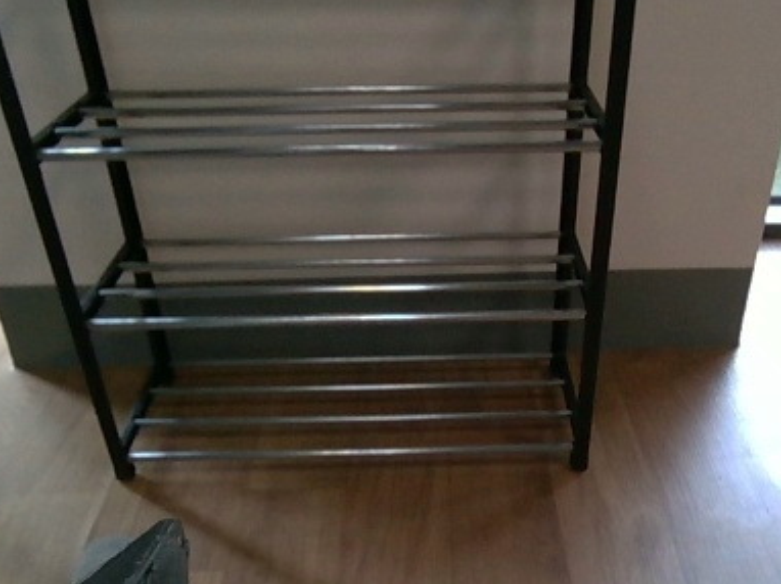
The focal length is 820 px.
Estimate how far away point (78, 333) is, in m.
0.763
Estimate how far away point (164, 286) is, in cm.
97.5
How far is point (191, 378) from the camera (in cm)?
101.7
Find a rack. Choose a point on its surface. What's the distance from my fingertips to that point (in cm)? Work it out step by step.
Where the fingertips would meet: pixel (524, 549), depth ≈ 10.0 cm
Rack: pixel (407, 366), depth ≈ 105.0 cm
Forward = object depth - fingertip depth = 105.0 - 10.0 = 95.0 cm
Right of the fingertips ≈ -7.6 cm
Down from the fingertips ≈ -2.3 cm
Total distance = √(forward² + right² + down²) = √(95.0² + (-7.6)² + (-2.3)²) = 95.3 cm
